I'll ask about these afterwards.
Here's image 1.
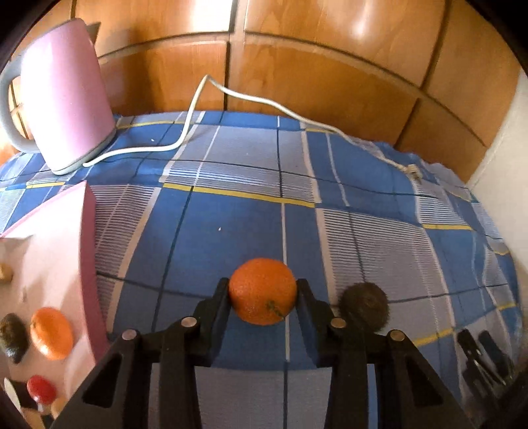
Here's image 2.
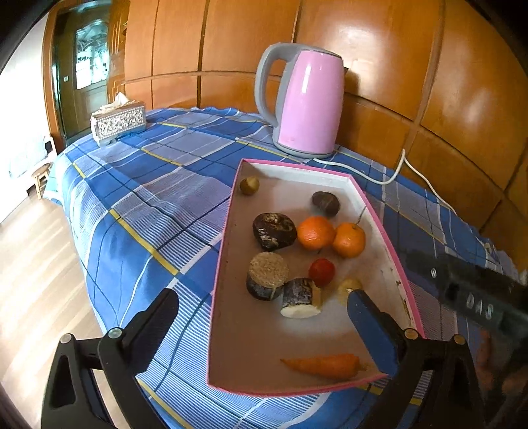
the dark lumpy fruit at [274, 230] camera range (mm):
207
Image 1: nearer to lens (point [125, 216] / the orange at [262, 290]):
orange at [262, 290]
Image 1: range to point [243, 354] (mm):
119
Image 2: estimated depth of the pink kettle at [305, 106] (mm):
336
